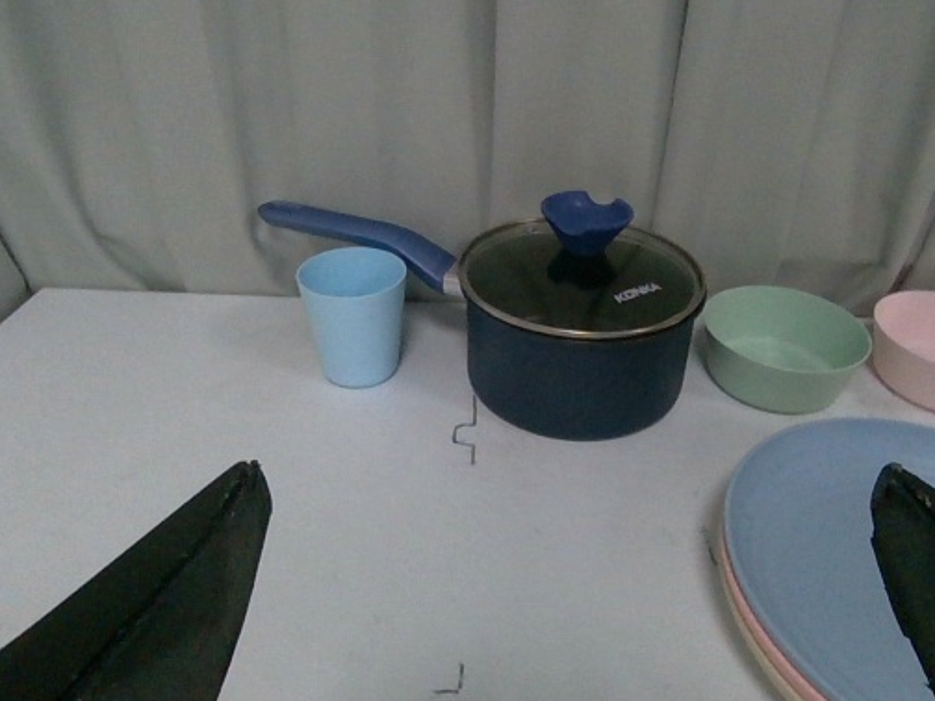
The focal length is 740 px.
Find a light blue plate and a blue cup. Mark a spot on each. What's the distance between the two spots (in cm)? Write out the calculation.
Light blue plate: pixel (798, 492), depth ≈ 43.7 cm
Blue cup: pixel (342, 329), depth ≈ 51.2 cm
Difference across the image ≈ 30.0 cm
Depth difference = 51.2 − 43.7 = 7.5 cm
Distance = √(difference across the image² + depth difference²) = √(30.0² + 7.5²) = 30.9 cm
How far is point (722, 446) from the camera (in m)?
0.501
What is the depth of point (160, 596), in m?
0.074
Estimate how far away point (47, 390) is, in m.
0.544
